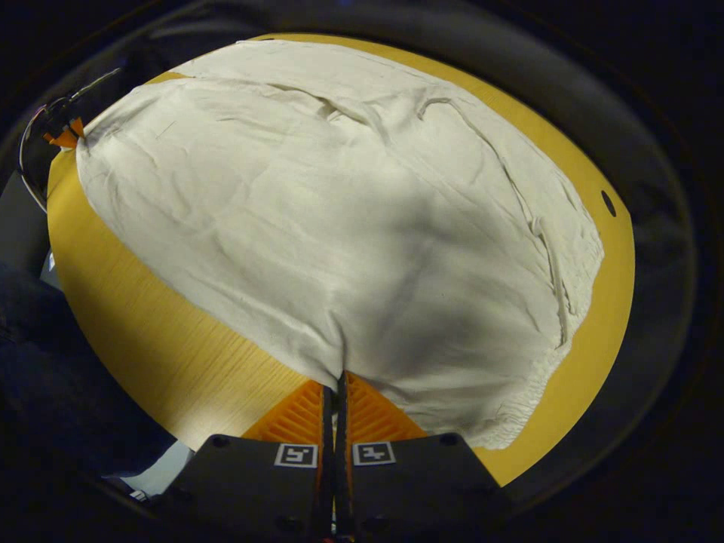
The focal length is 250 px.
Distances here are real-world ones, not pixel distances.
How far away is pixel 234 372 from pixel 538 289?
24.3 cm

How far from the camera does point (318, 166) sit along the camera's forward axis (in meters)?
0.163

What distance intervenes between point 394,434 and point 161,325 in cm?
17.2

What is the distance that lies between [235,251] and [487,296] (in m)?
0.179

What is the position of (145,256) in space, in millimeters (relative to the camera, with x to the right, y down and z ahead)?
(-169, -16, 134)

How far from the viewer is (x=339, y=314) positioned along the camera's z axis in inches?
5.62

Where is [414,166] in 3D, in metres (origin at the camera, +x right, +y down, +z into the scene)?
(0.045, -0.096, 0.176)

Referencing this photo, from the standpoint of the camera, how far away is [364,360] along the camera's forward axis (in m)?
0.140

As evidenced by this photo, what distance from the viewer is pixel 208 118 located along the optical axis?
16.2 centimetres

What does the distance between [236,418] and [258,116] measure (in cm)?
29.1

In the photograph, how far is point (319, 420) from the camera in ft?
0.287

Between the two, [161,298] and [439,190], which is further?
[439,190]

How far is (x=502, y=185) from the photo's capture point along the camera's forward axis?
19.0 centimetres

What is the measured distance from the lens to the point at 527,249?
0.173 metres

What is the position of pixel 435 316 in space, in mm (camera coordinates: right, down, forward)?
(49, 33, 151)

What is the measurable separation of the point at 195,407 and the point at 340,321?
0.450 ft

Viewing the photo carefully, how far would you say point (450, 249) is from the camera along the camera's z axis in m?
0.162

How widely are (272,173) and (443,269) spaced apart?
14.6 centimetres

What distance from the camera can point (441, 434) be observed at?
0.067 m

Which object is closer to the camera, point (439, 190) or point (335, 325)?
point (335, 325)
